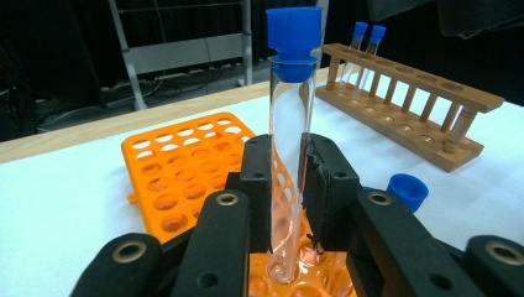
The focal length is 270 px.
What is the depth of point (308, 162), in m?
0.090
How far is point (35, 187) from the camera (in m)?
0.282
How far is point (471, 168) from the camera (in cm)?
31.2
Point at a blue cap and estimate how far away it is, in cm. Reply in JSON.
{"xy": [407, 187], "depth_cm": 12.1}
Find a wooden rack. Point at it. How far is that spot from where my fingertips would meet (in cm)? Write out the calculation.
Where the fingertips would meet: pixel (284, 166), depth ≈ 11.4 cm
Wooden rack: pixel (438, 141), depth ≈ 33.4 cm
Forward = object depth − fingertip depth = 33.4 − 11.4 = 22.0 cm
Right of the fingertips ≈ 21.1 cm
Down from the fingertips ≈ -1.7 cm
Straight-line distance = √(forward² + right² + down²) = √(22.0² + 21.1² + (-1.7)²) = 30.5 cm
